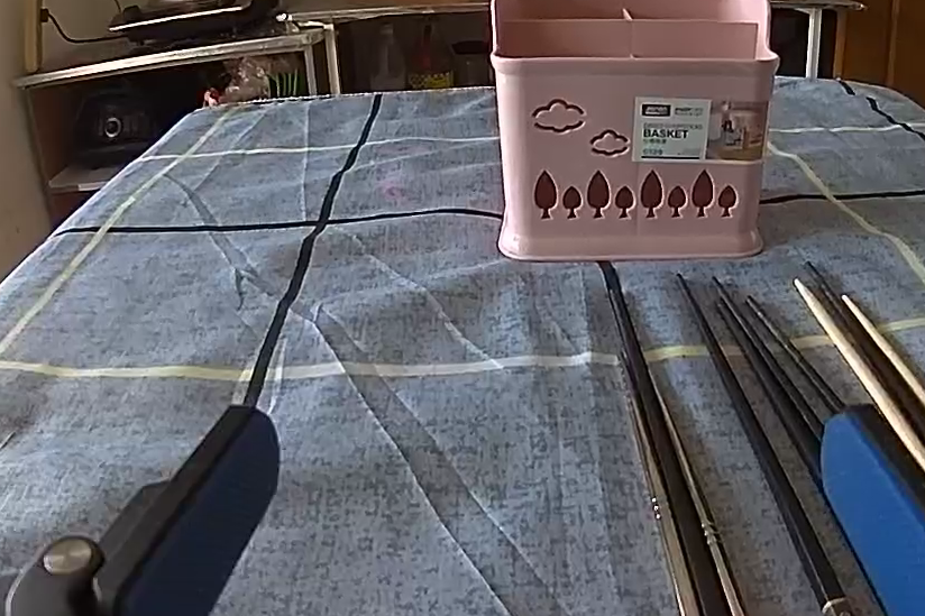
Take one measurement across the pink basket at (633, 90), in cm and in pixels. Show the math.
Physical size ~ 13.8 cm
Edges: (499, 121), (766, 117)
Apparent size = sqrt((766 - 499)**2 + (121 - 117)**2) = 267 px
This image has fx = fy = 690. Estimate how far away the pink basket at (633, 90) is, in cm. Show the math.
Depth = focal length * physical size / apparent size = 690 * 13.8 / 267 = 35.7 cm
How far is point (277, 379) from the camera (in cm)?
27.3
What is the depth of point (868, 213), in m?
0.415
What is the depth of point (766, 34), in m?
0.356
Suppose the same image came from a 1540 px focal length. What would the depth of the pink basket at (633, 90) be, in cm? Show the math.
Depth = focal length * physical size / apparent size = 1540 * 13.8 / 267 = 79.6 cm
